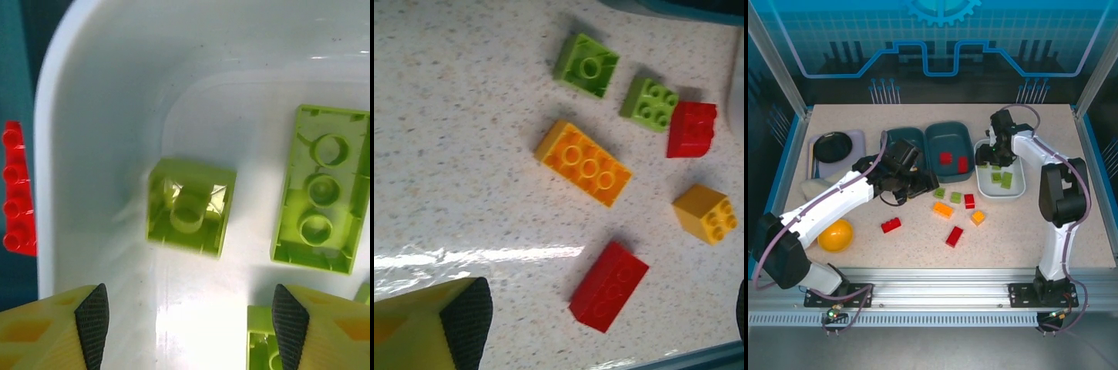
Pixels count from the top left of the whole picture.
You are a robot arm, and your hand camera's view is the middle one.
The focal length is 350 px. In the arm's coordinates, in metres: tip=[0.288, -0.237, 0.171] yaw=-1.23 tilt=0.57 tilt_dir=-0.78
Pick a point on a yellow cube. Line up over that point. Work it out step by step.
Yellow cube: pixel (706, 215)
Going straight down, the gripper lands at: (493, 171)
Gap right in the picture ≈ 0.151 m
Gap up in the picture ≈ -0.046 m
Picture right, in the arm's axes = (cos(yaw), sin(yaw)) = (cos(-1.23), sin(-1.23)) = (0.334, -0.942)
Picture up, in the arm's axes = (-sin(yaw), cos(yaw)) = (0.942, 0.334)
Move = gap right * picture right + gap up * picture up = 0.151 * (0.334, -0.942) + (-0.046) * (0.942, 0.334) = (0.007, -0.158) m
Target = tip + move = (0.288, -0.237) + (0.007, -0.158) = (0.295, -0.395) m
Distance to move = sqrt(0.007^2 + (-0.158)^2) = 0.158 m
Lined up before the move (within 0.02 m)? 0.158 >= 0.02, so no
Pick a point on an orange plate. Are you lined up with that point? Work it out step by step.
Orange plate: pixel (583, 162)
Going straight down, the gripper lands at: (493, 171)
Gap right in the picture ≈ 0.054 m
Gap up in the picture ≈ 0.005 m
Picture right, in the arm's axes = (cos(yaw), sin(yaw)) = (cos(-1.23), sin(-1.23)) = (0.334, -0.942)
Picture up, in the arm's axes = (-sin(yaw), cos(yaw)) = (0.942, 0.334)
Move = gap right * picture right + gap up * picture up = 0.054 * (0.334, -0.942) + 0.005 * (0.942, 0.334) = (0.023, -0.049) m
Target = tip + move = (0.288, -0.237) + (0.023, -0.049) = (0.311, -0.286) m
Distance to move = sqrt(0.023^2 + (-0.049)^2) = 0.054 m
Lined up (within 0.02 m)? 0.054 >= 0.02, so no
